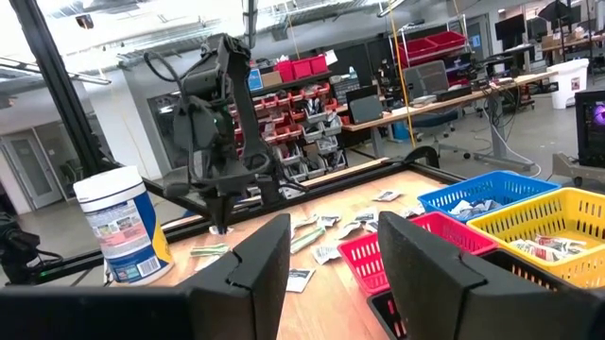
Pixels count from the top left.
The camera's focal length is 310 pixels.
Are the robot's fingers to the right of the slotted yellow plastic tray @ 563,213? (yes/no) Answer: no
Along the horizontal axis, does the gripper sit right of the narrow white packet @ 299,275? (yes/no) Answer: yes
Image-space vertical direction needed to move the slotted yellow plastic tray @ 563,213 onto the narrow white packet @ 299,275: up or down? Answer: down
